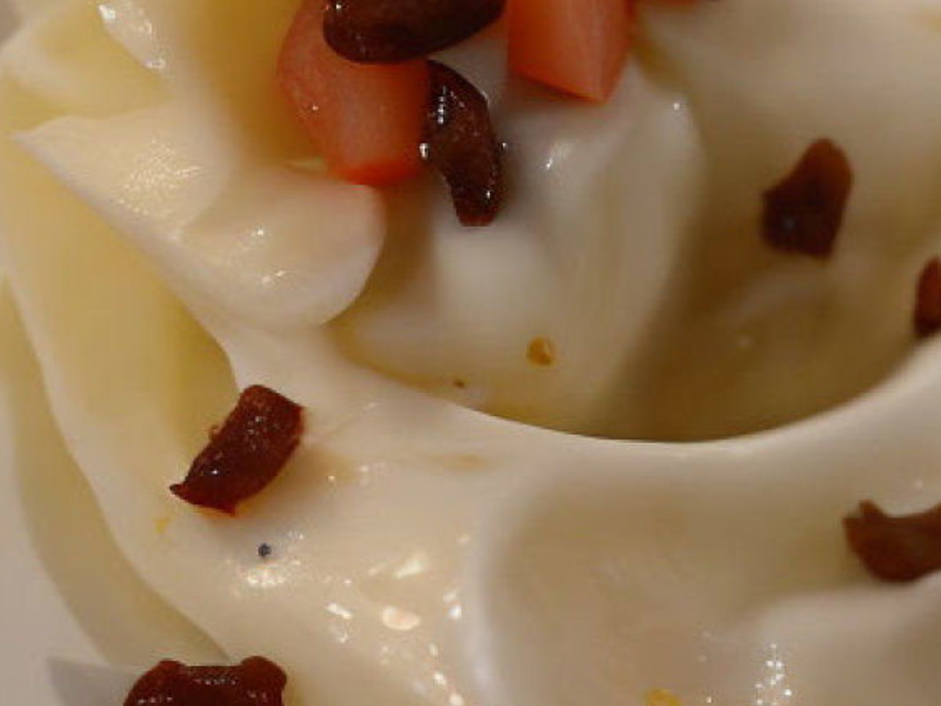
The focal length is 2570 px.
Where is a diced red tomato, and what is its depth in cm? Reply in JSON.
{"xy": [352, 100], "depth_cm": 13.7}
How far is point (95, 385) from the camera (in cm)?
14.0
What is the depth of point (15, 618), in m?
0.132
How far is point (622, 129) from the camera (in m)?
0.142
